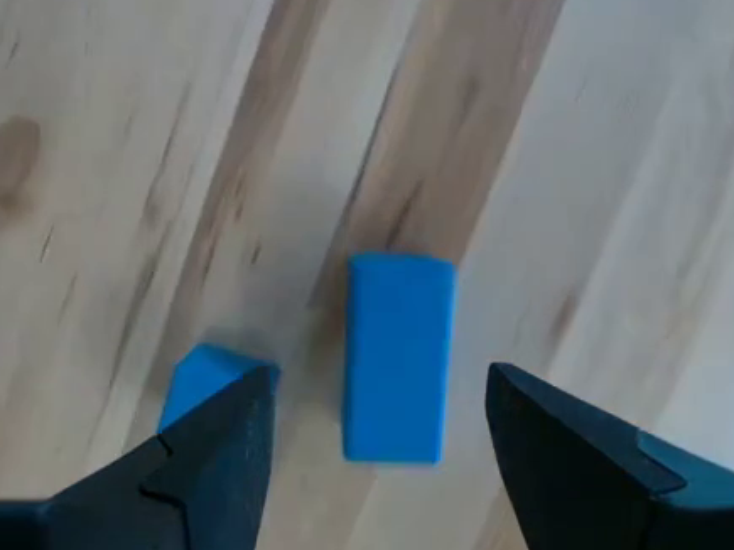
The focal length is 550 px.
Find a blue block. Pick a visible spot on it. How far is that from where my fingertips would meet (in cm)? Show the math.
Where the fingertips would meet: at (388, 387), depth ≈ 10.9 cm
Blue block: at (400, 292), depth ≈ 15.9 cm
Ahead = object depth - fingertip depth = 15.9 - 10.9 = 5.0 cm
Right of the fingertips ≈ 0.8 cm
Down from the fingertips ≈ -1.9 cm
Total distance = √(ahead² + right² + down²) = √(5.0² + 0.8² + (-1.9)²) = 5.4 cm
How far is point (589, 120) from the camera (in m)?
0.182
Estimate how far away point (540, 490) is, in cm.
8.3
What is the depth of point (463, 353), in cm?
19.2
